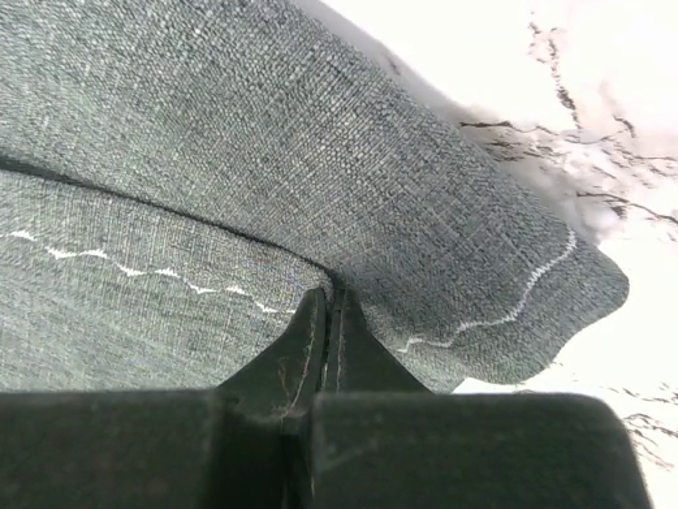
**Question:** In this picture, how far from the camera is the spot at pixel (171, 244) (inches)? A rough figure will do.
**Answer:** It's 6 in away.

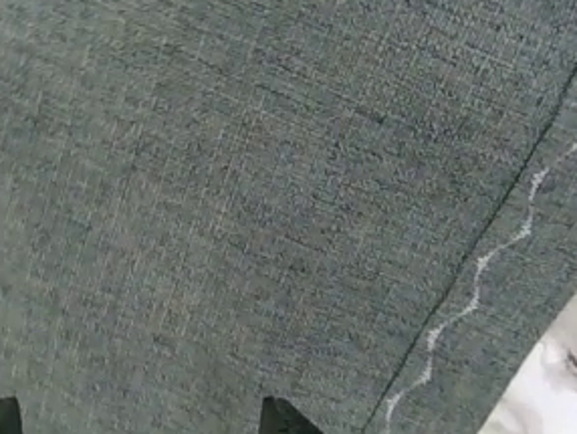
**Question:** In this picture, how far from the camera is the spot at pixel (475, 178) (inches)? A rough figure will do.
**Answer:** It's 8 in away.

